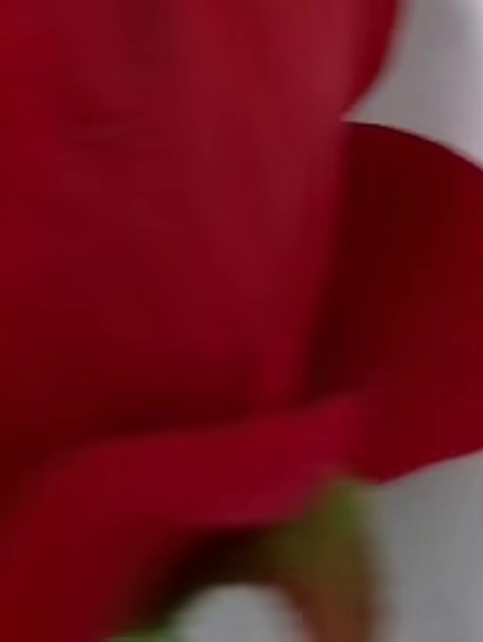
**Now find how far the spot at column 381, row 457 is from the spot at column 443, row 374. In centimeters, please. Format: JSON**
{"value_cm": 1}

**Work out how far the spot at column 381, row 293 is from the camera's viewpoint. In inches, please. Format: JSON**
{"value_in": 4}

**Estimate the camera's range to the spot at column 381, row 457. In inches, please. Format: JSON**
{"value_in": 3}

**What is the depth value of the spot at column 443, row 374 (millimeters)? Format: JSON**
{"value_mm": 87}

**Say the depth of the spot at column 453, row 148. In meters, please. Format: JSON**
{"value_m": 0.09}

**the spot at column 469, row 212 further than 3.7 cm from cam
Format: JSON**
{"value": true}

